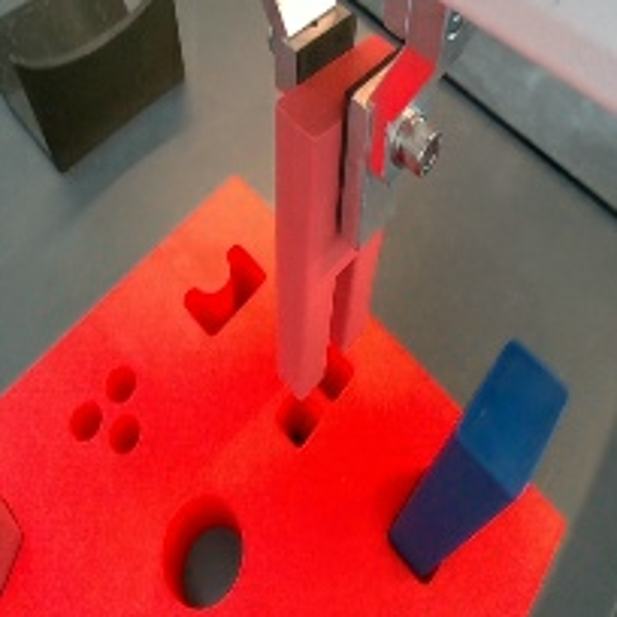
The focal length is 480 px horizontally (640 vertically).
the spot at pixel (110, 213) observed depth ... 340mm
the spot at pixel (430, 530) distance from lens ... 178mm
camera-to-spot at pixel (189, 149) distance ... 368mm
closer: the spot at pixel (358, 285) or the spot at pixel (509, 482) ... The spot at pixel (509, 482)
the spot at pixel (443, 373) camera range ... 303mm
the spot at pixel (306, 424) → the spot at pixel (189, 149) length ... 202mm
